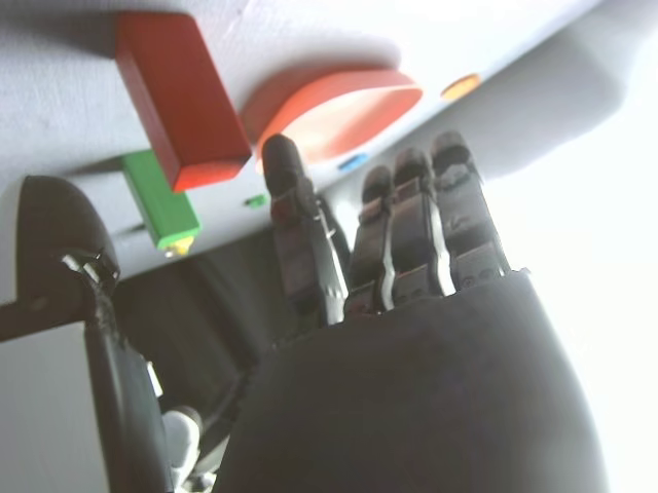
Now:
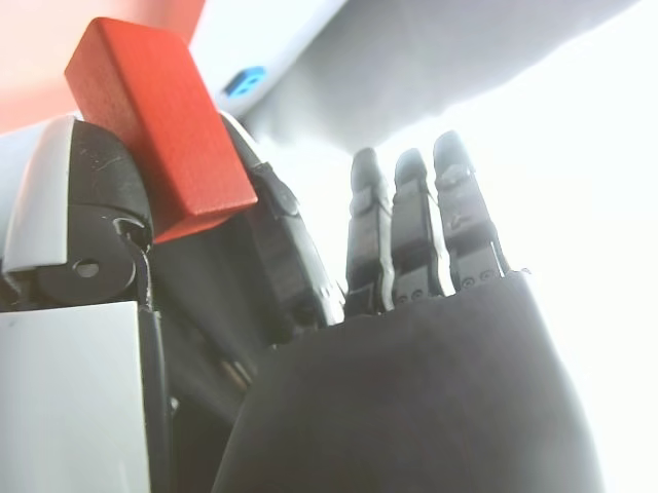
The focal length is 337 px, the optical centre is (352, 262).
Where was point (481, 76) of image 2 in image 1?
[512, 164]
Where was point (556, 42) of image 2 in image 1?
[558, 146]
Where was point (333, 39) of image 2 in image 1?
[412, 140]
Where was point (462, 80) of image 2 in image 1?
[498, 167]
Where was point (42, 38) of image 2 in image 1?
[318, 128]
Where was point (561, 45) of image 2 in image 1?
[561, 148]
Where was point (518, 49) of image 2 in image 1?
[535, 150]
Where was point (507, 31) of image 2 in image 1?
[528, 140]
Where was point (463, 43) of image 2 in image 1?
[500, 145]
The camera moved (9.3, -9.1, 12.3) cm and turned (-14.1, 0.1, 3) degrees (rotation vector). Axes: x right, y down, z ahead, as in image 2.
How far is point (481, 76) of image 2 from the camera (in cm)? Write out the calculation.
Same point in image 1: (512, 164)
Lens distortion: small
Corrected for the turn = (512, 164) rotated by (14.1, -0.1, -3) degrees = (521, 55)
Shift in x = 521 - 481 = 40 px
Pixels from centre = 521 - 352 = 169 px
Depth = (focal length × move right - pixels from centre × move ahead) / shift = (337 × 9.3 - 169 × 12.3) / 40 = (3134.1 - 2078.7) / 40 = 1055.4 / 40 = 26.4 cm
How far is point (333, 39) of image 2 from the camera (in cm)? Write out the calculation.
Same point in image 1: (412, 140)
Lens distortion: small
Corrected for the turn = (412, 140) rotated by (14.1, -0.1, -3) degrees = (410, 31)
Shift in x = 410 - 333 = 77 px
Pixels from centre = 410 - 352 = 58 px
Depth = (focal length × move right - pixels from centre × move ahead) / shift = (337 × 9.3 - 58 × 12.3) / 77 = (3134.1 - 713.4) / 77 = 2420.7 / 77 = 31.4 cm
